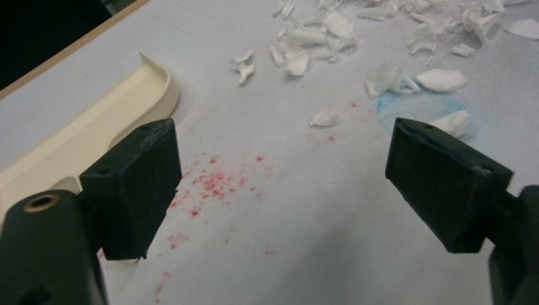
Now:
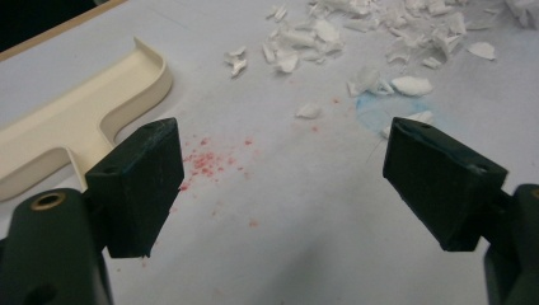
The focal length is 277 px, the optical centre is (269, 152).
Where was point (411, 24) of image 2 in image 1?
[435, 6]
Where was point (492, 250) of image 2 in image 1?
on the gripper
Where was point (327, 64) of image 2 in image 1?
[341, 62]
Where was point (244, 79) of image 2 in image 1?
[252, 86]
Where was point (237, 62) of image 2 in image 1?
[243, 69]
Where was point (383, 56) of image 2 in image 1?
[404, 47]
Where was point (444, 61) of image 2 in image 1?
[478, 47]
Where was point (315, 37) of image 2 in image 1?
[327, 32]
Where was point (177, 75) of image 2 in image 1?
[183, 88]
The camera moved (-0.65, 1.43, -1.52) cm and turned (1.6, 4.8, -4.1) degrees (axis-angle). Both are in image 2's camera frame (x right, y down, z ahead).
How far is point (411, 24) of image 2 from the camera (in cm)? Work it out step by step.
Same point in image 1: (435, 6)
Lens distortion: small
With the camera's turn undone = (435, 6) rotated by (-1.6, -4.8, 4.1) degrees = (412, 33)
Parallax in y = 33 − 24 = 9 px, too small to triangulate
Depth by eye ≈ 23.4 cm
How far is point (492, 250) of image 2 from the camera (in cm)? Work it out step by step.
Same point in image 1: it moves with the camera, so can't triangulate
Depth by eye ≈ 6.6 cm
